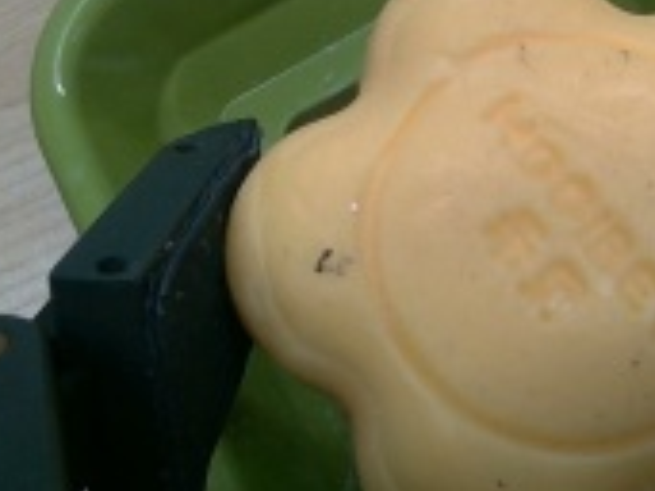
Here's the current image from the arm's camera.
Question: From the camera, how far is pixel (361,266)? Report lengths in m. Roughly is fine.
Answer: ~0.07 metres.

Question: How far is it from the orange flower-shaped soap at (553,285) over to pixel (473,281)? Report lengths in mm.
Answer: ~6 millimetres.

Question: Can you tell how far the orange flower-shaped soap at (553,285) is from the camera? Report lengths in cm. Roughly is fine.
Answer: ~7 centimetres.

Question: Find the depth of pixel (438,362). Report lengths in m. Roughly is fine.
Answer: ~0.07 metres.

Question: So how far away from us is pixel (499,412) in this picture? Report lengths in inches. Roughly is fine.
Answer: ~3 inches.

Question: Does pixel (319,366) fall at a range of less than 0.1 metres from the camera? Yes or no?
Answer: Yes.

